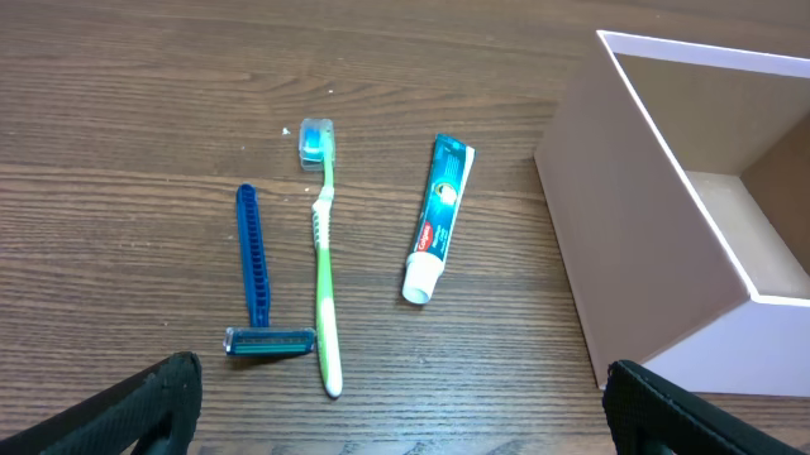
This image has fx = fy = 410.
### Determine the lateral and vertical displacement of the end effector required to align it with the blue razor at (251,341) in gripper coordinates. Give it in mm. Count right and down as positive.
-70, 56

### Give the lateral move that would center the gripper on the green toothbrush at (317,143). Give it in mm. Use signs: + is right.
-61

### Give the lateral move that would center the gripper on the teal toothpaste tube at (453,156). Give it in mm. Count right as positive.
34

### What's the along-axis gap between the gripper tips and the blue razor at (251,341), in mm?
74

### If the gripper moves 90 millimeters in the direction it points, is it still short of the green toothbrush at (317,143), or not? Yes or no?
yes

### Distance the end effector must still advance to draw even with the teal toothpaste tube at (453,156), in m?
0.218

